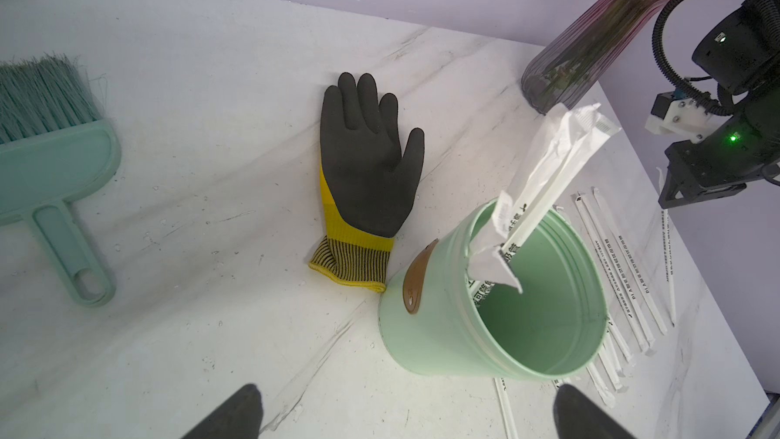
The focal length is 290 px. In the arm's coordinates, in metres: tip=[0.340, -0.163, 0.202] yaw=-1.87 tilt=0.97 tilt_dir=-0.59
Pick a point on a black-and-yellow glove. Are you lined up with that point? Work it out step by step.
Black-and-yellow glove: pixel (370, 179)
Spot straight below the gripper: (330, 390)
Error right in the picture ≈ 0.018 m
Error up in the picture ≈ 0.190 m
Picture right, in the arm's axes = (cos(yaw), sin(yaw)) = (cos(-1.87), sin(-1.87)) = (-0.295, -0.956)
Picture up, in the arm's axes = (-sin(yaw), cos(yaw)) = (0.956, -0.295)
Move = error right * picture right + error up * picture up = 0.018 * (-0.295, -0.956) + 0.190 * (0.956, -0.295) = (0.176, -0.073) m
New position = tip + move = (0.340, -0.163) + (0.176, -0.073) = (0.516, -0.236) m
Length of the move = sqrt(0.176^2 + (-0.073)^2) = 0.191 m
Lined up (within 0.02 m)? 0.191 >= 0.02, so no
